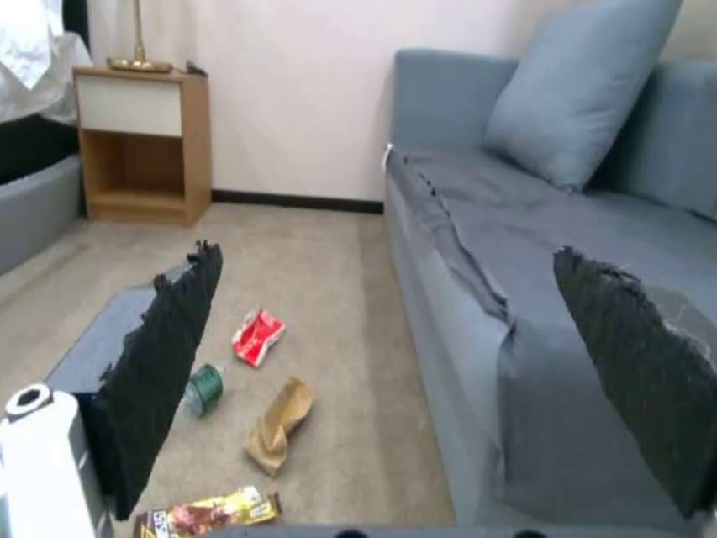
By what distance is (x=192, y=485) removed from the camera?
0.684 meters

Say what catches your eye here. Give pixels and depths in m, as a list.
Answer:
- packet (256, 336): 1.010 m

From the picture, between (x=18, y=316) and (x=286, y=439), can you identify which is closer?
(x=286, y=439)

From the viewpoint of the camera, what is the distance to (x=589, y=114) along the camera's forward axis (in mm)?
1119

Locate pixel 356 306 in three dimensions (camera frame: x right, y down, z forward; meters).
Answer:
(-0.004, 0.084, 1.232)

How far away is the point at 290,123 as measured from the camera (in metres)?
1.861

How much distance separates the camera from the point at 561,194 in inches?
41.98

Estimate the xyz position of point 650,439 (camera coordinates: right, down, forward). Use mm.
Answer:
(66, 29, 93)

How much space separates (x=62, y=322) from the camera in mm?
1025

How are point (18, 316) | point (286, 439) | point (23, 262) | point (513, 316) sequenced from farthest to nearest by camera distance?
1. point (23, 262)
2. point (18, 316)
3. point (286, 439)
4. point (513, 316)

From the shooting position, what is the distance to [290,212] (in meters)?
1.890

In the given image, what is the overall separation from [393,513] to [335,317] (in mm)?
542

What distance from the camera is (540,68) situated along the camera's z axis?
136.6cm

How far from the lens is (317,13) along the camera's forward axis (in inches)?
68.85

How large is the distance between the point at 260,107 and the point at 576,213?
138.0 centimetres

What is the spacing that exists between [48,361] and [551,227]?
3.644 feet

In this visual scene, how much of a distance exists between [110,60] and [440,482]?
1603mm

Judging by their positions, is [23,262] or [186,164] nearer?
[23,262]
